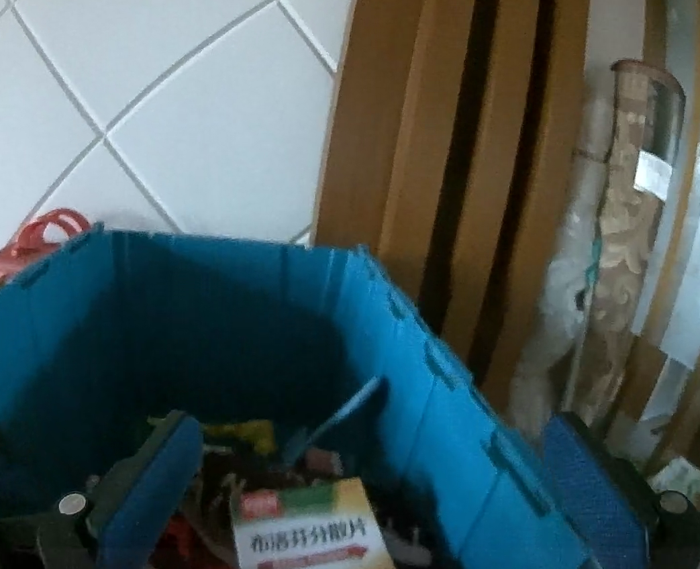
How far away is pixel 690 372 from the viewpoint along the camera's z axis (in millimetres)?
820

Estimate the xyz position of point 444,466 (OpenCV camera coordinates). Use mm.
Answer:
(63, 124, 258)

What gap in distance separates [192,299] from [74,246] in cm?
19.6

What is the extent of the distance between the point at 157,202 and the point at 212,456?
0.593m

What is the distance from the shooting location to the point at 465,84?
0.667 metres

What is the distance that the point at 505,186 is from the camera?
732 millimetres

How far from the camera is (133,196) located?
0.698 metres

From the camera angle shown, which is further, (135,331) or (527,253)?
(527,253)

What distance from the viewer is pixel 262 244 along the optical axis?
22.57 inches

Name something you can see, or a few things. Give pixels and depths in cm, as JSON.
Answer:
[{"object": "rolled carpet", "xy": [630, 235], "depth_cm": 82.2}, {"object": "wooden pillar", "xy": [468, 102], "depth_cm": 68.1}, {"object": "bin", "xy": [219, 317], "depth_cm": 58.5}]

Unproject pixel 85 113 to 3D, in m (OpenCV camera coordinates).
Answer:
(-0.502, -0.320, 0.619)

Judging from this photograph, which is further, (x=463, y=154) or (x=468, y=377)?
(x=463, y=154)

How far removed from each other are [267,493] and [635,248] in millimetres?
971

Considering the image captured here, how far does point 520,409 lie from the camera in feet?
3.045

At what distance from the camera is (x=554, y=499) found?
16.7 cm

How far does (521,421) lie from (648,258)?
20.71 inches

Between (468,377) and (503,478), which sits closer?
(503,478)

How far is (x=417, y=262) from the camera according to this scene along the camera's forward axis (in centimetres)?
73.7
